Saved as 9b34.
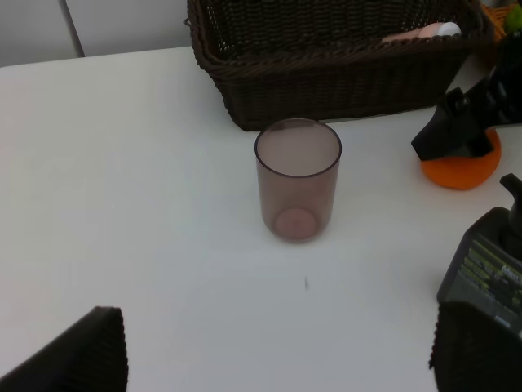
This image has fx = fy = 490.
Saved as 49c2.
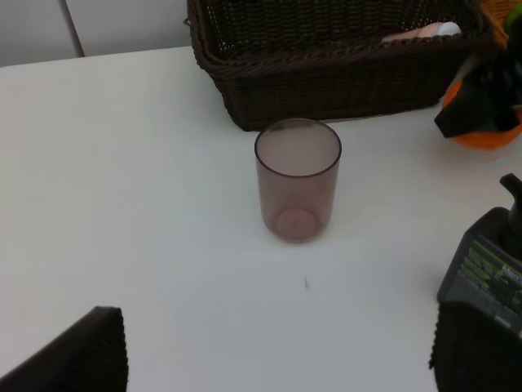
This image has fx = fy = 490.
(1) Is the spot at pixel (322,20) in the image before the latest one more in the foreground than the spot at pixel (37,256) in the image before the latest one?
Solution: No
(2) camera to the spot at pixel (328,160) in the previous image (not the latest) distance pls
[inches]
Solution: 16.0 in
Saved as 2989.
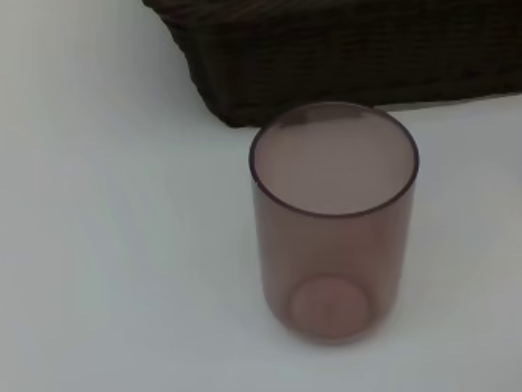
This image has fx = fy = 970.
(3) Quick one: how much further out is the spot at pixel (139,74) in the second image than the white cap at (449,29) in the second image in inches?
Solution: 4.7 in
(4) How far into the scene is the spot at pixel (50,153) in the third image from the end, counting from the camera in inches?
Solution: 21.5 in
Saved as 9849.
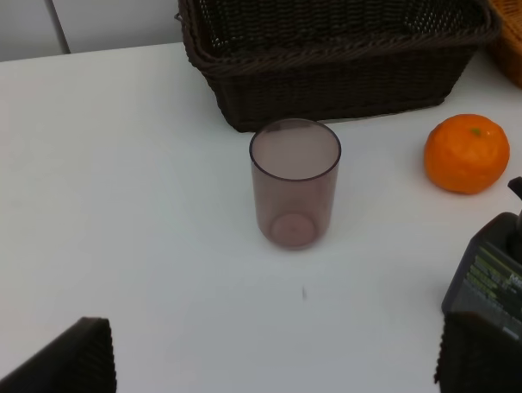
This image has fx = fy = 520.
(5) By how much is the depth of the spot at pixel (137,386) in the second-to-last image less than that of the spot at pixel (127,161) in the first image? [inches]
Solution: 3.6 in
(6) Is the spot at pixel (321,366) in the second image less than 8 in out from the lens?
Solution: No
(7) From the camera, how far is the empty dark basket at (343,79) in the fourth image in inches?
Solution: 19.9 in
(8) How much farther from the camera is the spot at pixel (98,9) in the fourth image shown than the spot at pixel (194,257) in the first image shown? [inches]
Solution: 8.6 in
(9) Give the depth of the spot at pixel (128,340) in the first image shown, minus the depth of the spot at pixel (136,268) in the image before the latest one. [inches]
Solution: -3.6 in
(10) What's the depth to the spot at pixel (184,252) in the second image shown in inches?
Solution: 17.9 in
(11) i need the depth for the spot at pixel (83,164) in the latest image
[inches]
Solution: 21.0 in
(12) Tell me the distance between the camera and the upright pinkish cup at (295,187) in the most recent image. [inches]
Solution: 15.0 in
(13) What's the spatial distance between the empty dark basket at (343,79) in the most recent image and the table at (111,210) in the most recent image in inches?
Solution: 10.0 in
